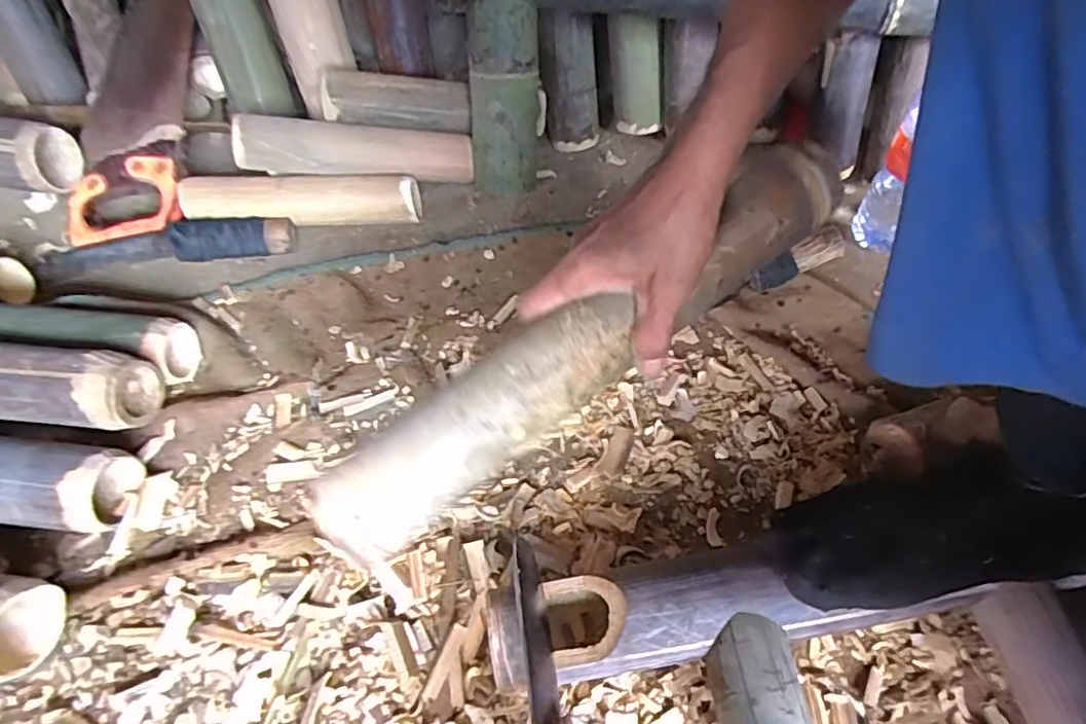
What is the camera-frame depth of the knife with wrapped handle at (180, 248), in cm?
68.9
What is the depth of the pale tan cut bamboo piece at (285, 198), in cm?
71.8
